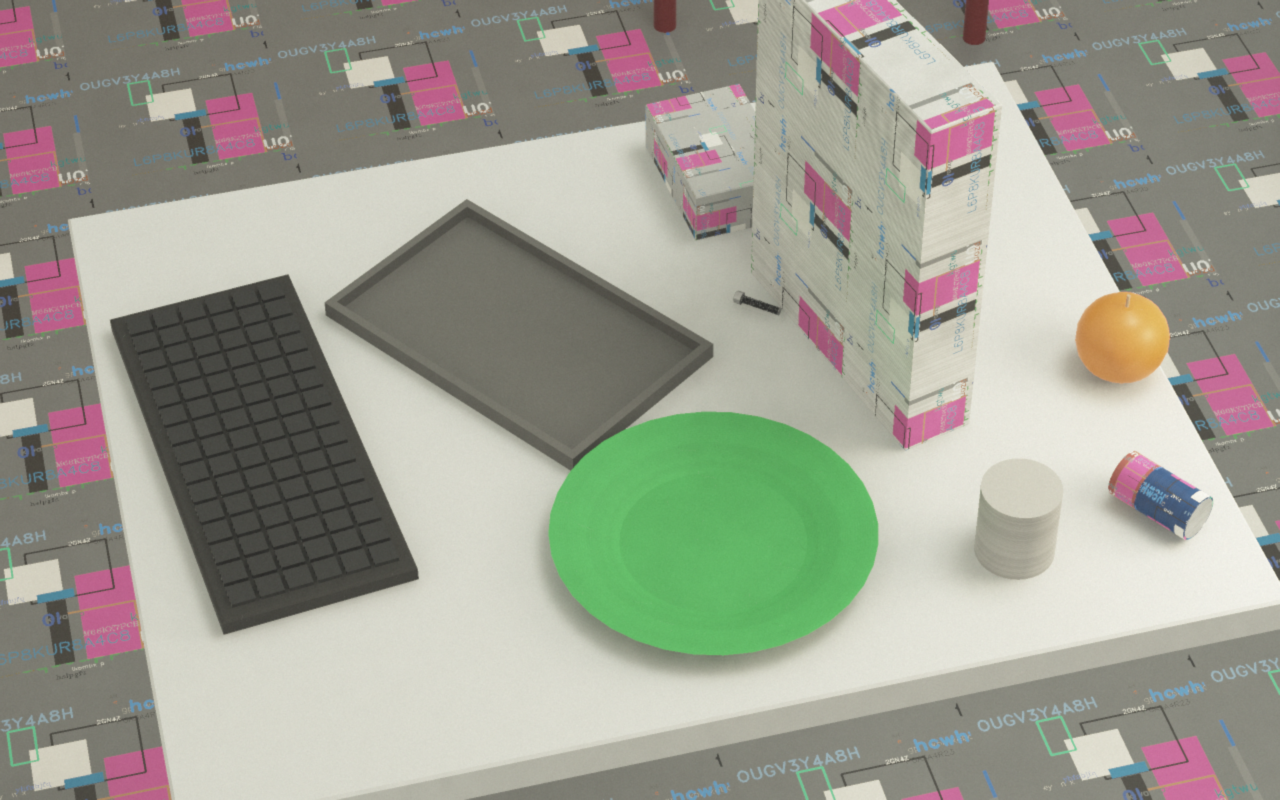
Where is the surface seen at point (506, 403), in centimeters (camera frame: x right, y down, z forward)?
(-9.1, 0.2, 199.5)

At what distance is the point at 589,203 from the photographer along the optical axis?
2146 mm

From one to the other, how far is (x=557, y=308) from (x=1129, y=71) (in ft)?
5.390

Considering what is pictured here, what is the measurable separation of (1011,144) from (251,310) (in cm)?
58.4

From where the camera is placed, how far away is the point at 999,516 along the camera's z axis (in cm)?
184.8

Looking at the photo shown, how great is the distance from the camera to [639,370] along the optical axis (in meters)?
2.017

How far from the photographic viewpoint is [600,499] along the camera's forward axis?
6.300ft

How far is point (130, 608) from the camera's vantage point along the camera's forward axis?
2936 millimetres

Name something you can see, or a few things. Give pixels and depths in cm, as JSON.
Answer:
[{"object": "battery", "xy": [1160, 495], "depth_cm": 189.4}, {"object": "box", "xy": [875, 202], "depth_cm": 187.0}]

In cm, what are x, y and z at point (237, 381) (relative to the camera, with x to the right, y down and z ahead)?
(-27.5, -1.3, 199.3)

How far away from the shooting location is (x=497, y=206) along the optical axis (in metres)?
2.144

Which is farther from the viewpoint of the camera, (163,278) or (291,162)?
(291,162)

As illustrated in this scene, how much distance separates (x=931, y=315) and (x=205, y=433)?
49.1 cm

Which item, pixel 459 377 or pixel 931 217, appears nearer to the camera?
pixel 931 217

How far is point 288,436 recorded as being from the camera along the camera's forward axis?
6.426ft

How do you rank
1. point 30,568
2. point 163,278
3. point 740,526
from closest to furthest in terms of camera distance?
1. point 740,526
2. point 163,278
3. point 30,568

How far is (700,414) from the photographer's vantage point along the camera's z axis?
1.968 metres

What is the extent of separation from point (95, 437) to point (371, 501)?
1261 mm
